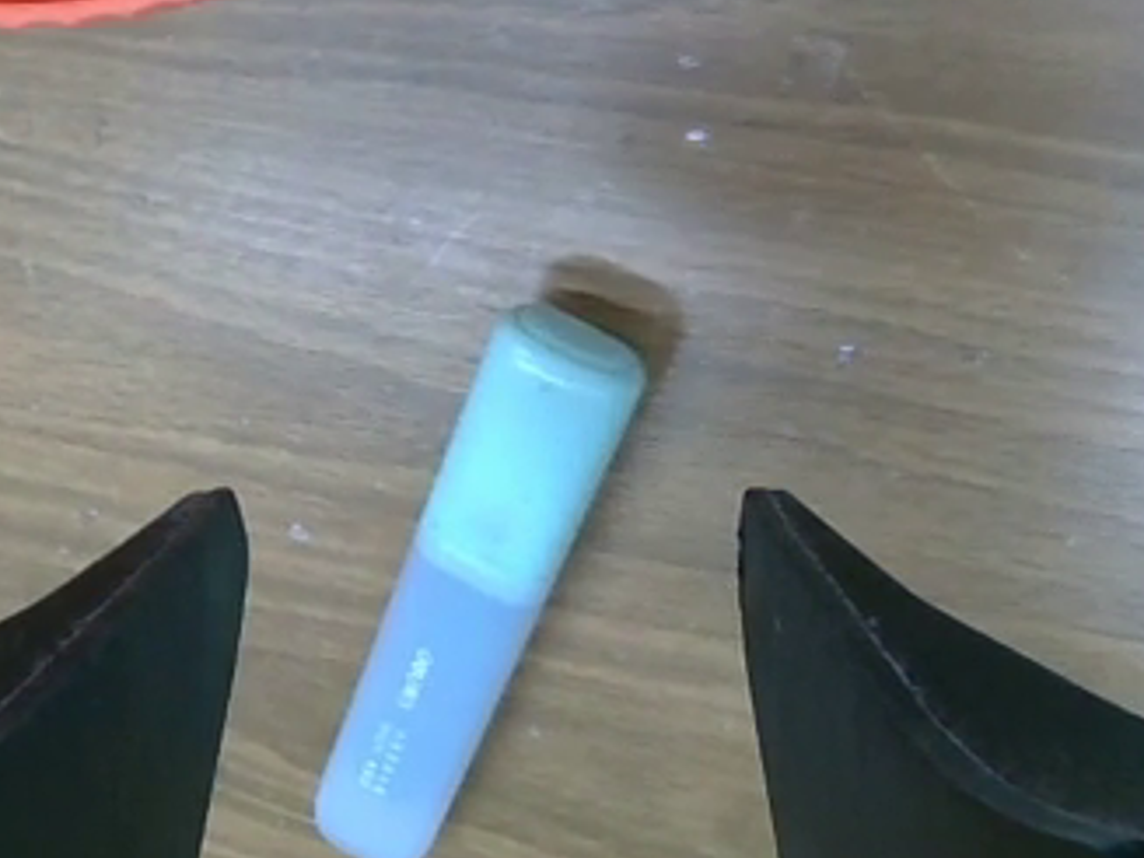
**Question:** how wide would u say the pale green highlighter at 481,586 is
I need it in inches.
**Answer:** 0.9 in

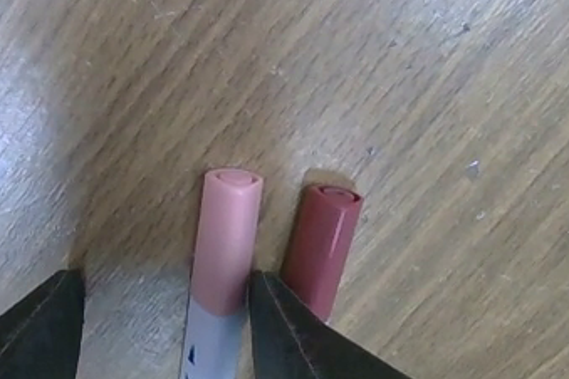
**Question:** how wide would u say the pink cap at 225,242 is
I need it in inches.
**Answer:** 0.5 in

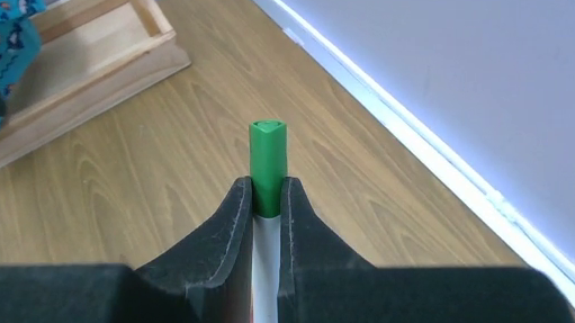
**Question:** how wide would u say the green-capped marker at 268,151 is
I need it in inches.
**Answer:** 0.5 in

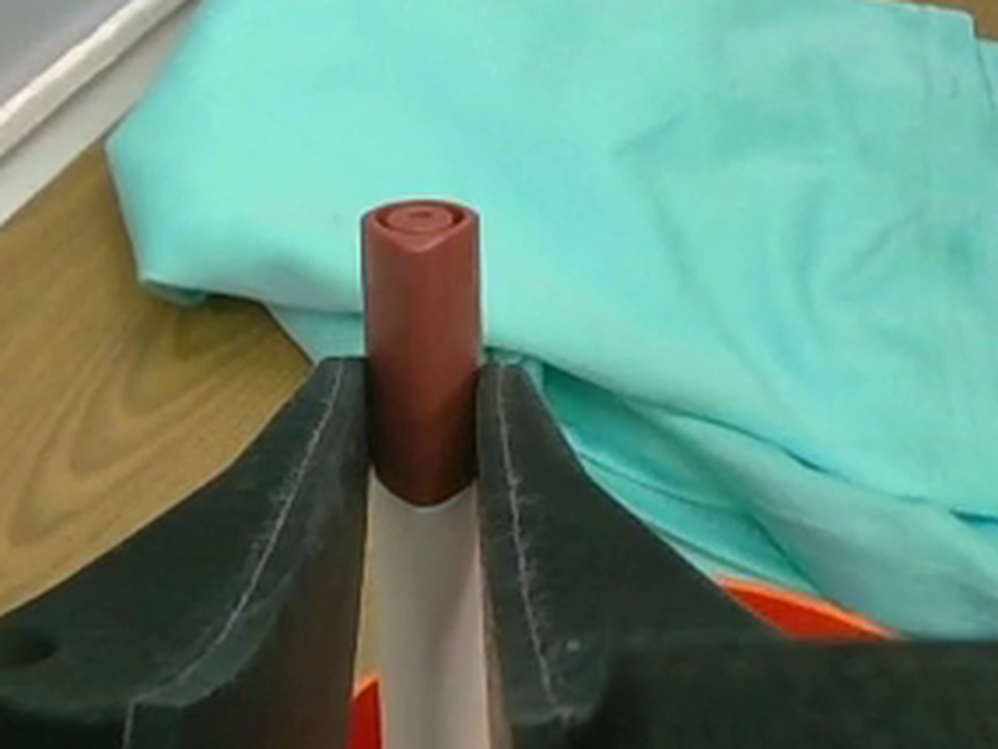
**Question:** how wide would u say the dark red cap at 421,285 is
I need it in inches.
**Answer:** 0.5 in

